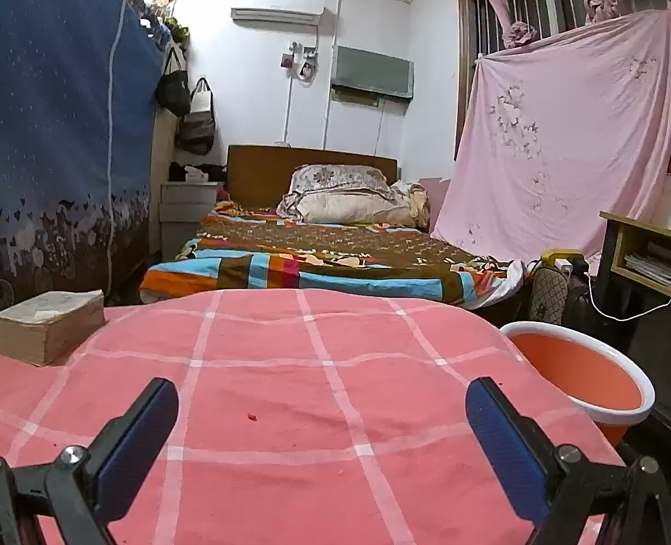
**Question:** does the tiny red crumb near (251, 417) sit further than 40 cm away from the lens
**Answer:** no

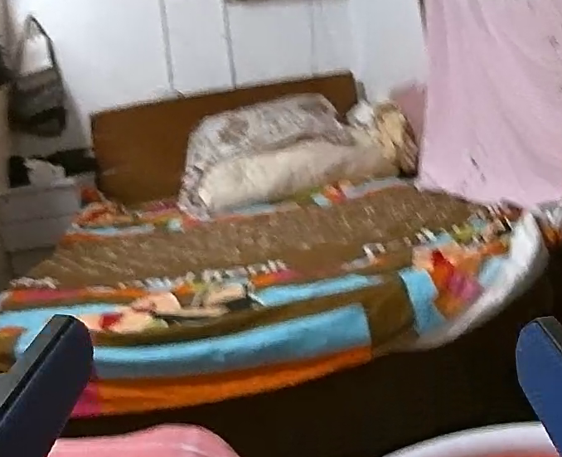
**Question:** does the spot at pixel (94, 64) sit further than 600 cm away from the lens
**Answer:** no

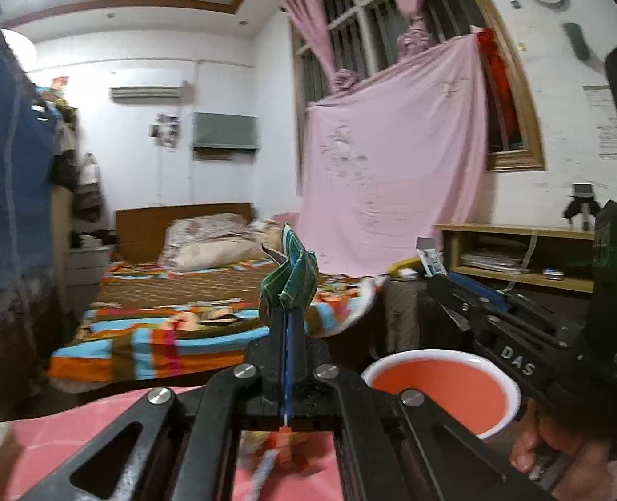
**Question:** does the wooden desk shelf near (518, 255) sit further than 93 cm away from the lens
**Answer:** no

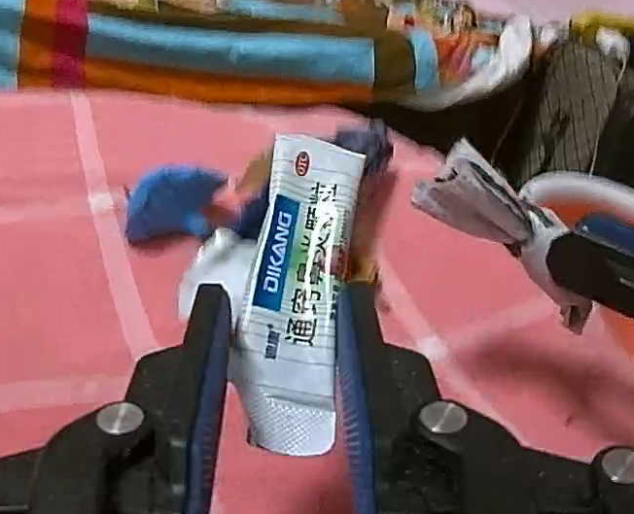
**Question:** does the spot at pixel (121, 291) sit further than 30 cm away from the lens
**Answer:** no

